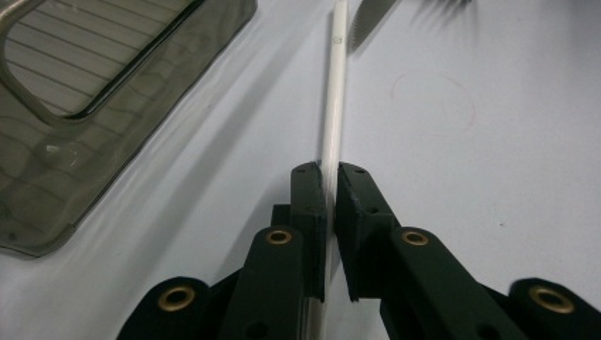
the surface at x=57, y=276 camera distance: 0.097 meters
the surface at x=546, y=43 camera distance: 0.164 meters
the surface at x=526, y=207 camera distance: 0.117 meters
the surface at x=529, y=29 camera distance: 0.170 meters
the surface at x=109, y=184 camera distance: 0.109 meters
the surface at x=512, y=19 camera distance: 0.173 meters
